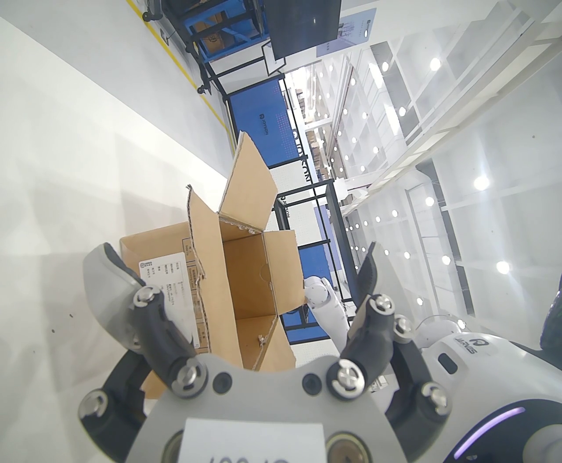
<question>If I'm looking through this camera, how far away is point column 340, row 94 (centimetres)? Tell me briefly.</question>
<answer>The estimated depth of point column 340, row 94 from the camera is 500.4 centimetres.</answer>
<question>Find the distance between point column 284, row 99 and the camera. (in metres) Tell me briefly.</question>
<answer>Point column 284, row 99 appears at a camera distance of 3.506 metres.</answer>
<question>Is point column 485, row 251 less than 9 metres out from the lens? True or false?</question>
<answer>true</answer>
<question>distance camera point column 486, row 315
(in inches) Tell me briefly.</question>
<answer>Point column 486, row 315 appears at a camera distance of 154.4 inches.</answer>
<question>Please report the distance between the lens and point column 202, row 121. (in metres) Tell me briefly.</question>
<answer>Point column 202, row 121 sits 2.435 metres from the camera.</answer>
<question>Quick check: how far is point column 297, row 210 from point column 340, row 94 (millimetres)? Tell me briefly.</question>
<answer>Between point column 297, row 210 and point column 340, row 94, the distance is 3688 millimetres.</answer>
